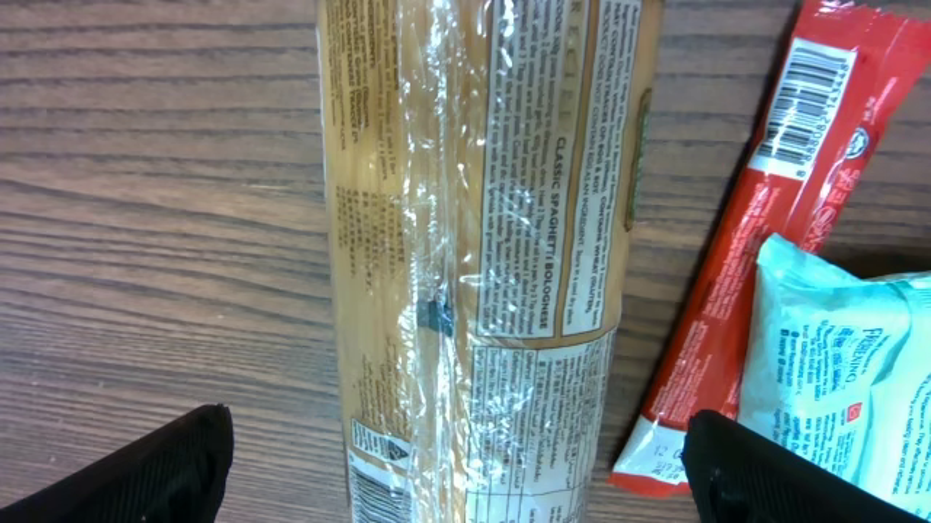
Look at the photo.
<question>How far is the barcode @ (819,64) displaced sideways from the gripper fingers? Answer in a sentence.</question>
<answer>The side-to-side move that centers the gripper on the barcode @ (819,64) is 3 inches to the right.</answer>
<question>Which way should you move, and how far in each direction, so you point directly at the packet @ (858,55)? Answer in a sentence.</question>
<answer>Aligning the claw with the packet @ (858,55) in the gripper's own frame takes 4 inches to the right and 3 inches up.</answer>
<question>Approach-axis distance from fingertips to the packet @ (858,55), please. Answer in a sentence.</question>
<answer>The axial distance from the jaws to the packet @ (858,55) is 2 inches.</answer>
<question>The barcode @ (819,64): does the gripper go up or down in its camera picture to point straight at it? Answer in a sentence.</question>
<answer>In my own camera frame, to point at the barcode @ (819,64) I have to go up.</answer>
